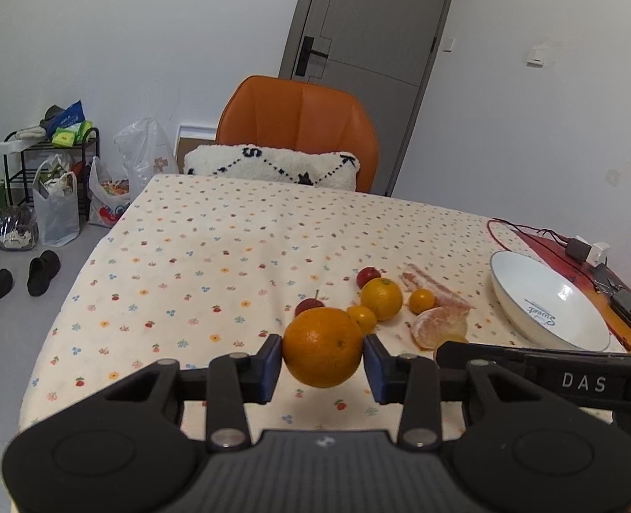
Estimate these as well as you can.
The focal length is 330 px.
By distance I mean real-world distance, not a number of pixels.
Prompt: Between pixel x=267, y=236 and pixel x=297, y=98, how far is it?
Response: 27.6 in

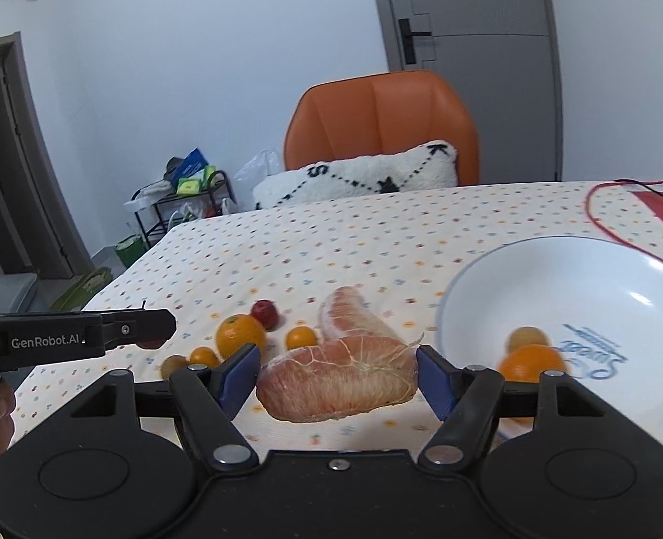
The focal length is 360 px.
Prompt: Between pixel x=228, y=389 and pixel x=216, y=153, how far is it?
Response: 83.8 in

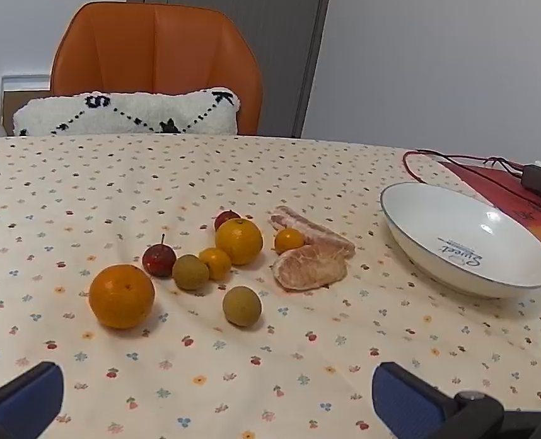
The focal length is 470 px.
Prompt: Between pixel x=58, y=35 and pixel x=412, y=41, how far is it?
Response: 54.1 in

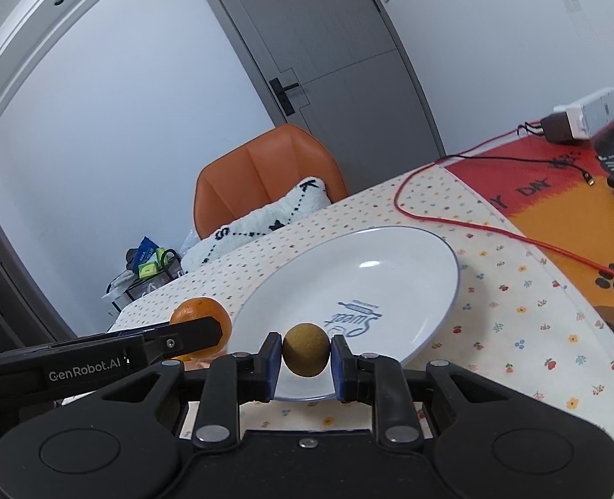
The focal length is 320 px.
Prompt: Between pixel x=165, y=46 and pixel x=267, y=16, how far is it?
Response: 25.6 in

